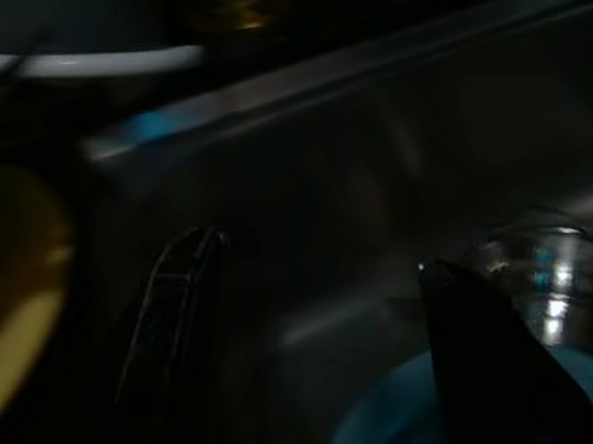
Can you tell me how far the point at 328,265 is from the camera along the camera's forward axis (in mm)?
454

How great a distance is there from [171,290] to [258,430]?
1.122 ft

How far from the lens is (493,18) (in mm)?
417

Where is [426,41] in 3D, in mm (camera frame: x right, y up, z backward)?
(89, 126, -406)

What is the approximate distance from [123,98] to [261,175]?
3.96 inches

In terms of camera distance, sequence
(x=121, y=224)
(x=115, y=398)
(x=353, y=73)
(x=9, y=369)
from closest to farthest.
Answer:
(x=115, y=398) < (x=9, y=369) < (x=121, y=224) < (x=353, y=73)

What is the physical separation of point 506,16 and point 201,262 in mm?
399

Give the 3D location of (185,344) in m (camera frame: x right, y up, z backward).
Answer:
(-0.014, -0.015, -0.075)

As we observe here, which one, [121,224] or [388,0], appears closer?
[121,224]

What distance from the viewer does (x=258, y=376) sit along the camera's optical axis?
0.43 metres

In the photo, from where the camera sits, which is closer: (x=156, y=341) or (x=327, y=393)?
(x=156, y=341)

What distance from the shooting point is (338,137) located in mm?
401

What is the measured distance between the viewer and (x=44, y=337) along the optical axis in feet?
0.65

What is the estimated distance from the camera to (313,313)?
46.4 centimetres

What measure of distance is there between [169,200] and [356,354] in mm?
194

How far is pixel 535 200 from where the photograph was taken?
0.51 m

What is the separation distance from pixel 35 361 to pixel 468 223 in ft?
1.25

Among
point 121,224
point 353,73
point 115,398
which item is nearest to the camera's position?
point 115,398

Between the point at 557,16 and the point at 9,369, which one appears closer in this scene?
the point at 9,369

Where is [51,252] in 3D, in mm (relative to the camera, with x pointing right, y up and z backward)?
(-91, -11, -219)

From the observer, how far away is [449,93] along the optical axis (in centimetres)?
42.0

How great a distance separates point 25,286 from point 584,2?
424 mm

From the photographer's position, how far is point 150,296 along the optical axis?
0.08 metres
